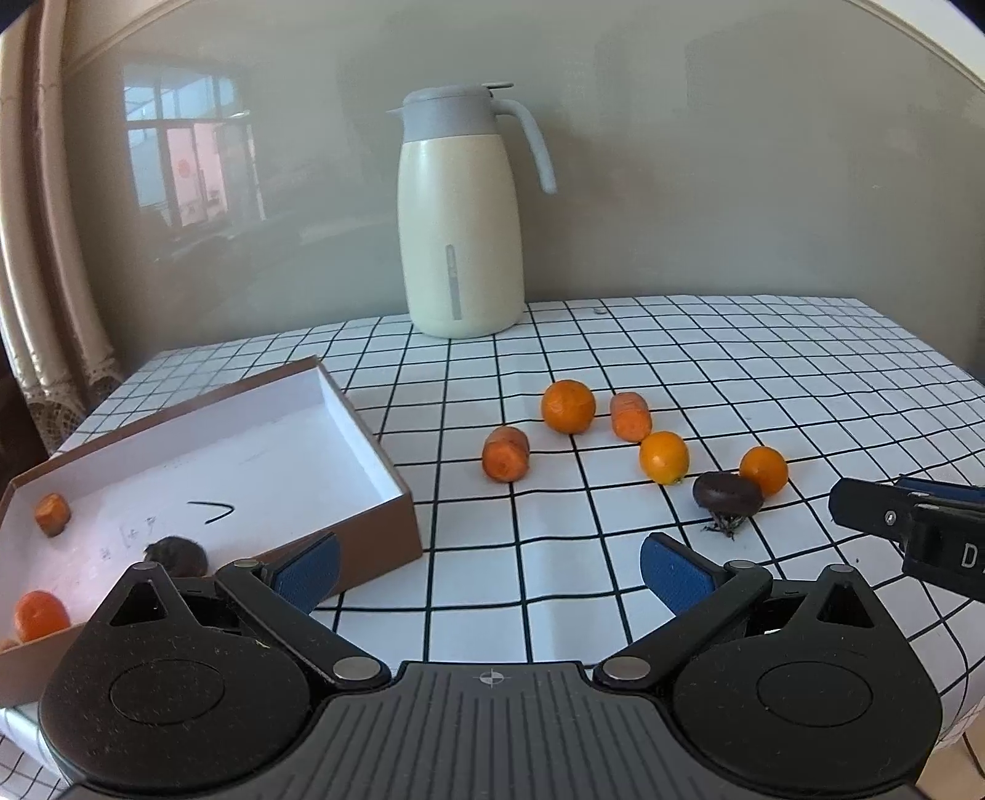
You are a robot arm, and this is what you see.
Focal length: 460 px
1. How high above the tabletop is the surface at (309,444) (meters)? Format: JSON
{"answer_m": 0.000}
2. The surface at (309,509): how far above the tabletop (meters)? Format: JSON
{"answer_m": 0.000}
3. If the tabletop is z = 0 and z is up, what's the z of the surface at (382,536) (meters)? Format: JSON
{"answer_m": 0.027}
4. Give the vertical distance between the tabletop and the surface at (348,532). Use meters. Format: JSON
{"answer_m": 0.039}
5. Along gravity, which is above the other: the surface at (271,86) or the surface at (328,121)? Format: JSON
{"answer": "surface at (271,86)"}
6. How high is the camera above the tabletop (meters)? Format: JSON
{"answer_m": 0.190}
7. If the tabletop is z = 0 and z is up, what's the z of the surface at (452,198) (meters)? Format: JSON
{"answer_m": 0.148}
